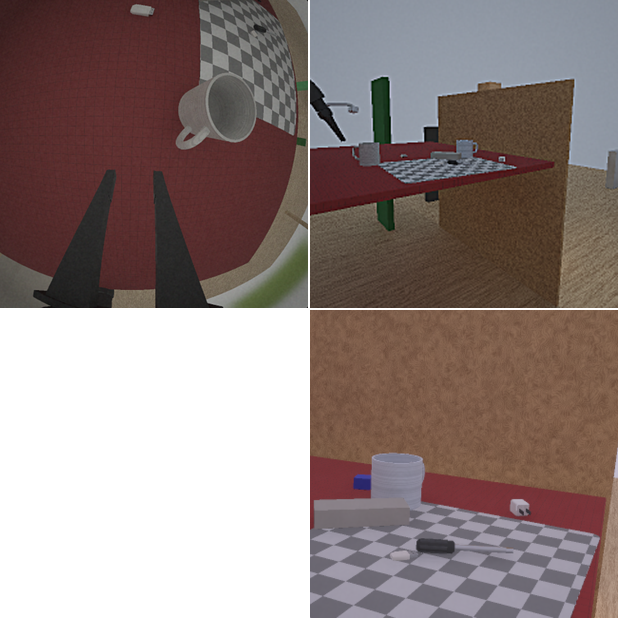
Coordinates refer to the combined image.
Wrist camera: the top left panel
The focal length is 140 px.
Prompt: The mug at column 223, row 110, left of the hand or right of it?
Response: Right.

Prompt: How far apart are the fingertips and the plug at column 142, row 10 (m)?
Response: Approx. 0.284 meters.

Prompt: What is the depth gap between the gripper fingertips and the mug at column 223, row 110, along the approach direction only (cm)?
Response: Approx. 11.7 centimeters.

